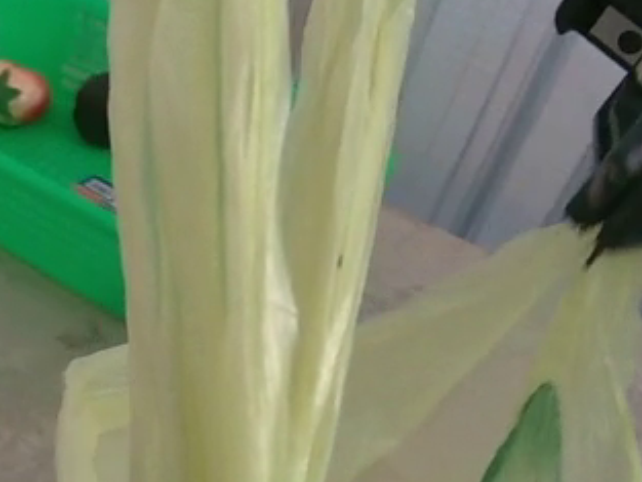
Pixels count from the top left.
camera range to the spot at (x=390, y=271) (metres):
0.65
estimated depth of the spot at (x=245, y=218) (metres):
0.08
the spot at (x=536, y=142) vs the tomato-looking fruit at (x=11, y=95) nearer:
tomato-looking fruit at (x=11, y=95)
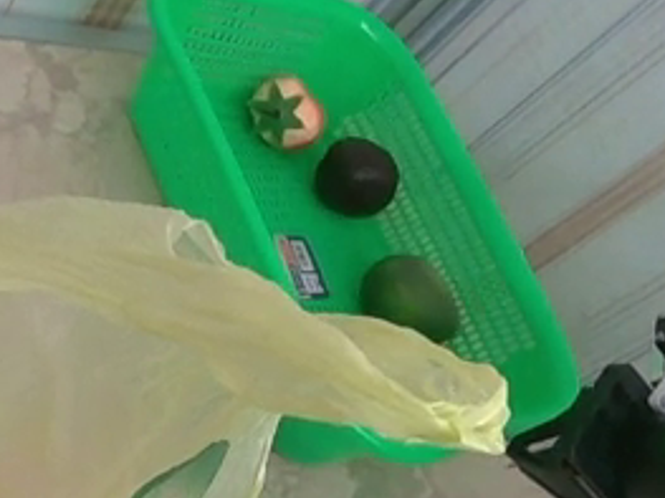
camera range to the spot at (x=342, y=246) (metres):
0.78
estimated depth of the spot at (x=216, y=56) (metres):
0.76
the spot at (x=643, y=11) vs the spot at (x=41, y=82) nearer:
spot at (x=41, y=82)
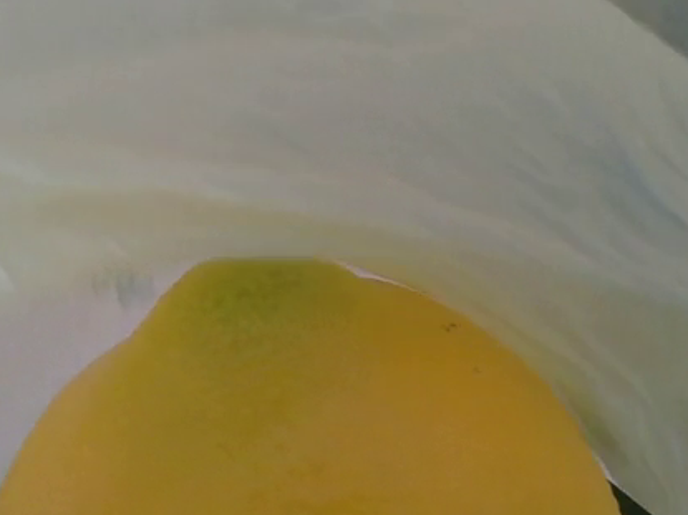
camera range to the spot at (x=271, y=186) (metres):
0.23
estimated depth of the spot at (x=680, y=457) (metres):
0.18
the spot at (x=630, y=437) vs the yellow fake fruit at (x=299, y=471) nearer:
yellow fake fruit at (x=299, y=471)
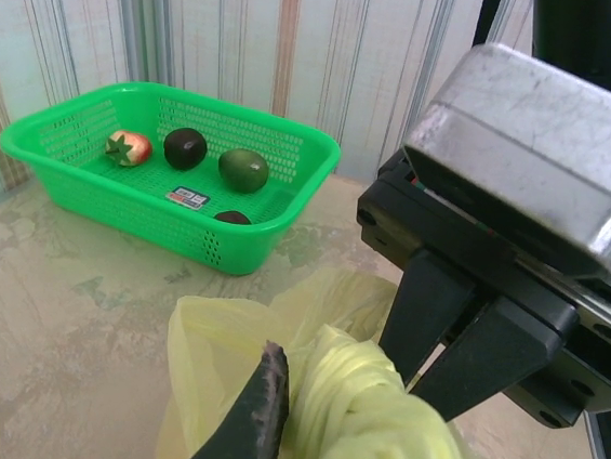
camera range to the spot at (x=200, y=47) (metres):
0.72
estimated depth of the twisted bag handle at (x=358, y=396) (metres):
0.09
the spot at (x=224, y=172) vs the spot at (x=137, y=424) nearer:
spot at (x=137, y=424)
